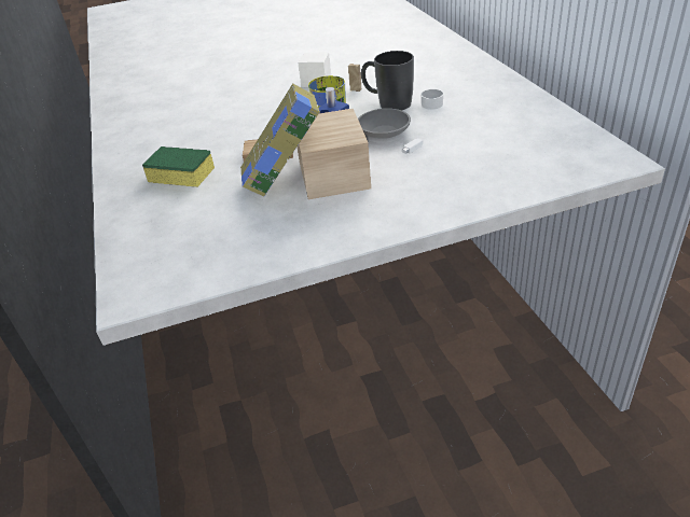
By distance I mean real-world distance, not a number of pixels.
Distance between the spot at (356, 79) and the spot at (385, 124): 0.178 m
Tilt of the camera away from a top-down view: 51°
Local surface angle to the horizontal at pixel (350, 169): 90°
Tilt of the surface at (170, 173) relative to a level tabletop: 89°
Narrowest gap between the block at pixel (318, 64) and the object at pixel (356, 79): 0.058 m
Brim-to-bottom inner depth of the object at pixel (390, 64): 0.093 m
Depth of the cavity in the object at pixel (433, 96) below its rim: 0.017 m
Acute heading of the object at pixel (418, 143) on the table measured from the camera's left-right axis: 45°
